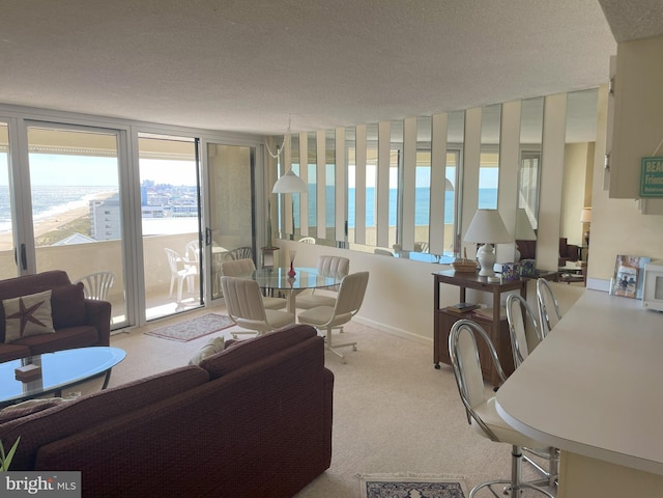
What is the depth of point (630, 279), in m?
3.203
